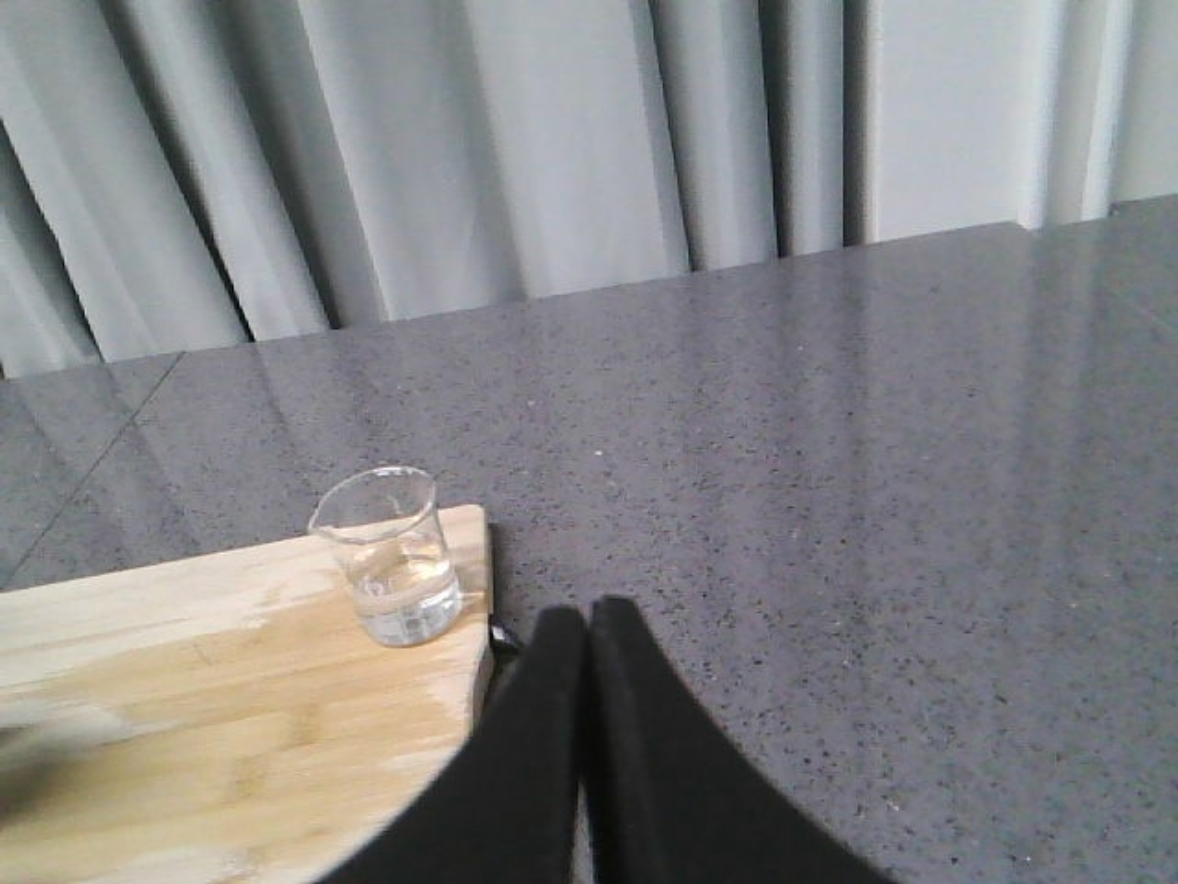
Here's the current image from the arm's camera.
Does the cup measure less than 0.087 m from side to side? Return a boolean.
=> true
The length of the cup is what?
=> 0.076 m
